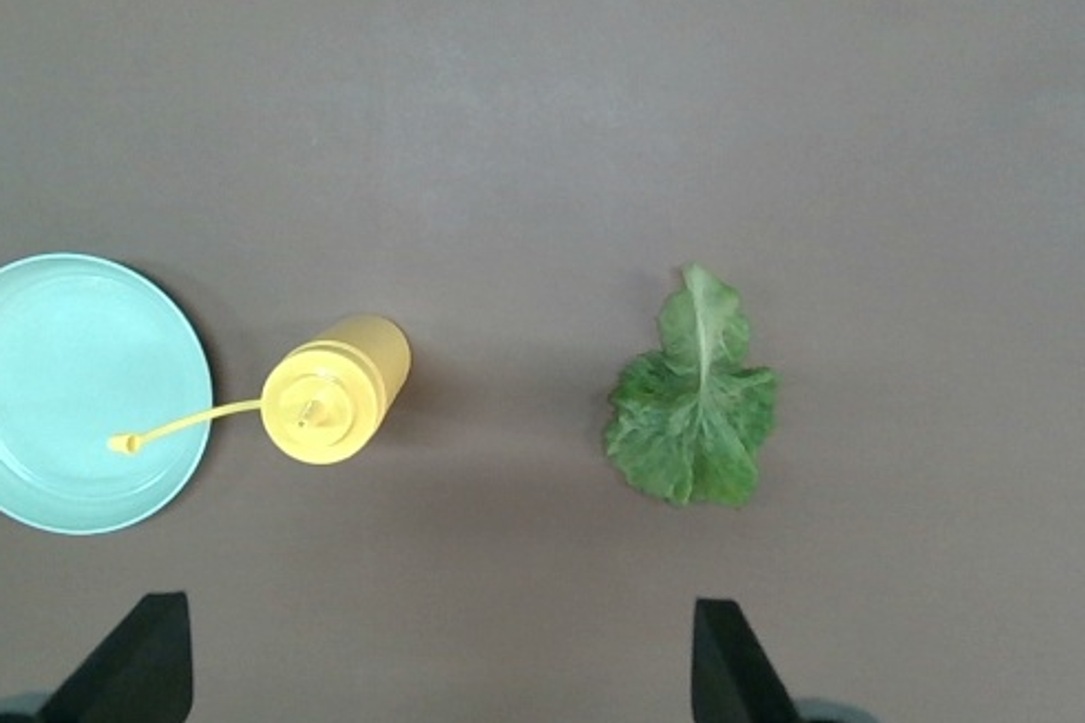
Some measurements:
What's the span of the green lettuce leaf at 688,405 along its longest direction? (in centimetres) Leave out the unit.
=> 15.8
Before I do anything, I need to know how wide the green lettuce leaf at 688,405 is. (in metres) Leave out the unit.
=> 0.109
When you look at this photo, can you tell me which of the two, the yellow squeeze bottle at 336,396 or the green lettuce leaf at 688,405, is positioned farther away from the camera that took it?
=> green lettuce leaf
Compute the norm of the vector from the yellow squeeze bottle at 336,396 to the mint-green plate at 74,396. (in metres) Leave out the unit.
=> 0.283
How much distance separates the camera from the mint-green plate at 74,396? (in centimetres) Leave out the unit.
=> 61.1
